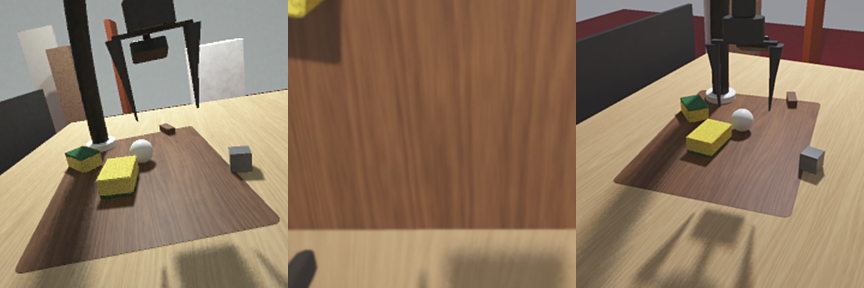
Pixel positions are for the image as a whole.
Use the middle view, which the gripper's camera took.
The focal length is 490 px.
From this vantage point, how far off is pixel (357, 271) (millimeters)? Say it as you would aloud. Three hundred thirty-four millimetres.
100 millimetres: is pixel (326, 74) farther than that from the camera? Yep.
Compute the norm of the vector from pixel (381, 128) to pixel (391, 175). Use millimeters. Say it as you would aloud. Thirty-one millimetres.
How far does pixel (381, 128) lie from the point of view of this shot (millimeters)? Say it as you would aloud. Two hundred seventy-six millimetres.
How far away does pixel (501, 249) sit from the point where this was shot (millimeters)? Say it as you would aloud. Three hundred thirteen millimetres.
Report the depth value at pixel (510, 254). Use millimeters. Say it as you would aloud. Three hundred fourteen millimetres.
Find the depth of pixel (391, 175). Use millimeters. Say it as you would aloud. Two hundred ninety-two millimetres.
How far do you reckon pixel (326, 74) is from pixel (510, 254) (millimeters)? Say it as you would aloud. One hundred fifty-nine millimetres.
